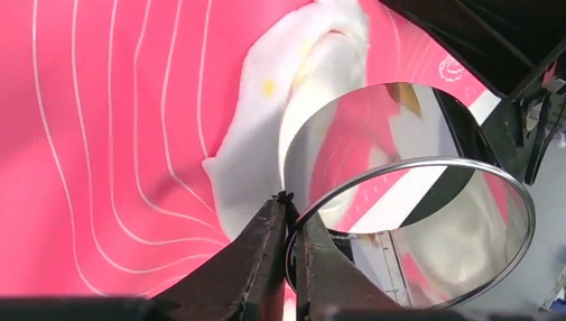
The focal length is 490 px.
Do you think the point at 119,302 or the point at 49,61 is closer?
the point at 119,302

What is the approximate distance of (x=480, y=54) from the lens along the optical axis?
219 mm

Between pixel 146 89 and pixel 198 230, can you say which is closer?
pixel 146 89

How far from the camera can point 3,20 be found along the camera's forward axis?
15.0 cm

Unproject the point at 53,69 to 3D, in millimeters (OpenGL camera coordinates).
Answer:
(-76, 30, -163)

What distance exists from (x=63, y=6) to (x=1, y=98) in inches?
1.38

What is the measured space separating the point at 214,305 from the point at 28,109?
0.121m

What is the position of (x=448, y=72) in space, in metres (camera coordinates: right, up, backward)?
(0.112, 0.059, -0.322)

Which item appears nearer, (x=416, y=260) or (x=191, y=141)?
(x=416, y=260)

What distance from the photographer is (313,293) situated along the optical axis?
3.14 inches

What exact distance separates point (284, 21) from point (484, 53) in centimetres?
9.3

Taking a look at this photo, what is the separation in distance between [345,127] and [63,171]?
0.109 metres

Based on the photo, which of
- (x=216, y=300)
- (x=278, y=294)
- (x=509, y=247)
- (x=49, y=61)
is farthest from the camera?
(x=49, y=61)

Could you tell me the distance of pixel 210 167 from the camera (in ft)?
0.715

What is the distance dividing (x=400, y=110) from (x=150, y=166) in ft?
0.376

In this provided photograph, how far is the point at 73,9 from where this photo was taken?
161 mm

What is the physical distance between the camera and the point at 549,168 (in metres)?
0.525

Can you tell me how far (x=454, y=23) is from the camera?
0.217m

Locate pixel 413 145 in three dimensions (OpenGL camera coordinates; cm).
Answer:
(3.2, 0.4, -11.6)

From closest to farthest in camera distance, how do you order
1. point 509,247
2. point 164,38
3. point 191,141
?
point 509,247
point 164,38
point 191,141

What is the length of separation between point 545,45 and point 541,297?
66.3 cm

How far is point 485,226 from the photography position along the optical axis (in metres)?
0.143

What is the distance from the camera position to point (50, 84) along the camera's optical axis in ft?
0.541
